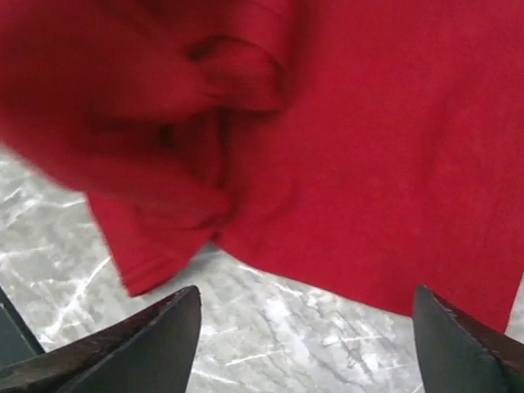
| the shirt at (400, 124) forward offset from fingertips along the approach axis | 137 mm |
| lateral correction for the shirt | right |
